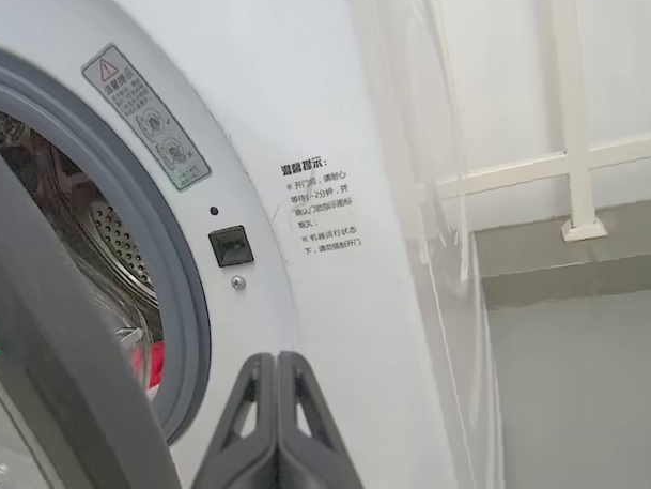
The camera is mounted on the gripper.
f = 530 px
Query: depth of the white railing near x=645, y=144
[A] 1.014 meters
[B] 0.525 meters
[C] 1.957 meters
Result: A
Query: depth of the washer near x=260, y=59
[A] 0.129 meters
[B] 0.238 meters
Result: B
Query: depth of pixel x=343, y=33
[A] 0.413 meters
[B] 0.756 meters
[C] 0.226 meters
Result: C
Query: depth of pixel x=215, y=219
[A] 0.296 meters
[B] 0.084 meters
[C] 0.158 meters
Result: A
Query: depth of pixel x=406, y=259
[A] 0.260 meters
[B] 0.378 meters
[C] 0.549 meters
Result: A
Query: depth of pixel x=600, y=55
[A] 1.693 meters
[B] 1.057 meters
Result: B
